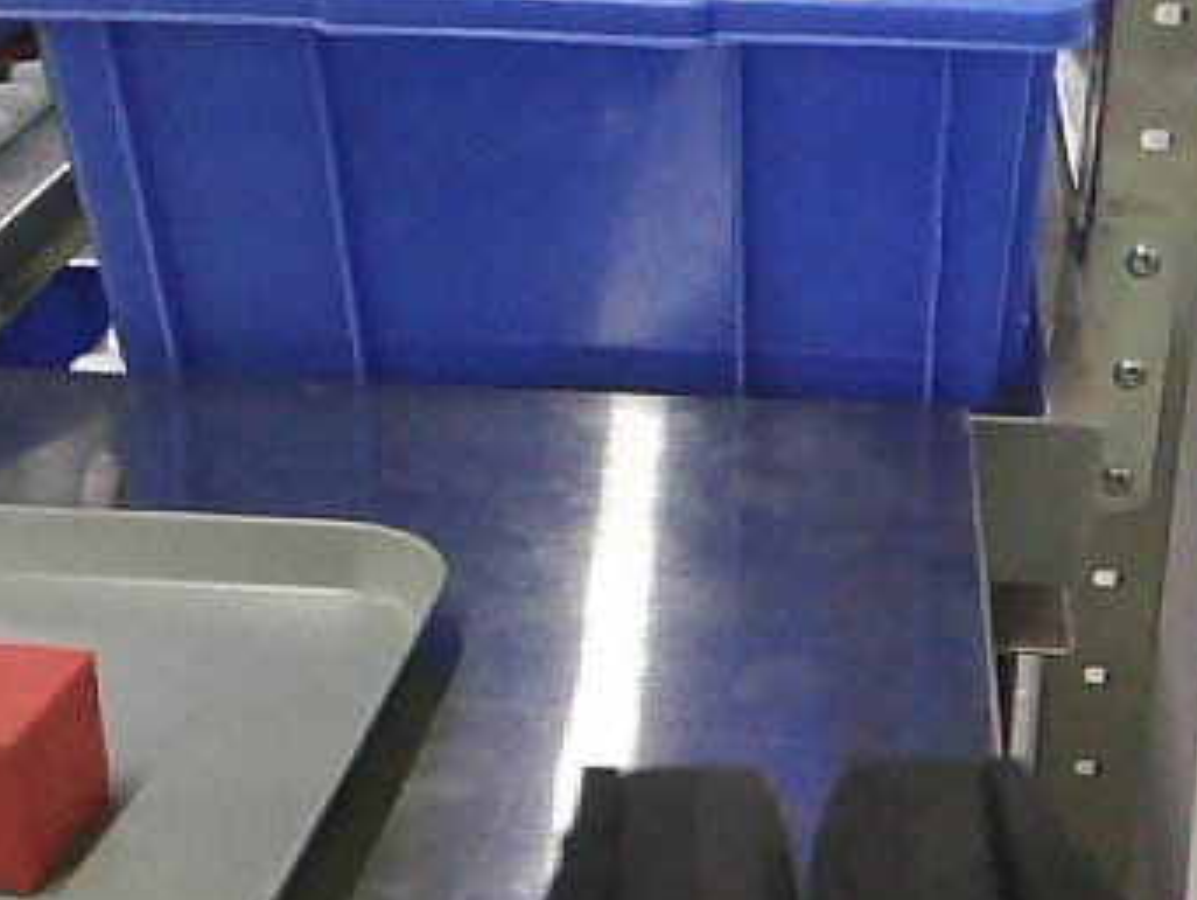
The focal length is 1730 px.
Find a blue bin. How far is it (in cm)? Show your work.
Pixel: (572, 57)
Edge pixels: (44, 37), (1051, 74)
Size in the image = √((1051 - 44)² + (74 - 37)²) = 1008 px
Physical size ≈ 32.0 cm
Depth = focal length · physical size / size in the image = 1730 · 32.0 / 1008 = 54.9 cm
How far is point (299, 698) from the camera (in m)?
0.404
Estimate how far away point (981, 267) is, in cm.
59.3
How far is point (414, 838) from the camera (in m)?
0.365
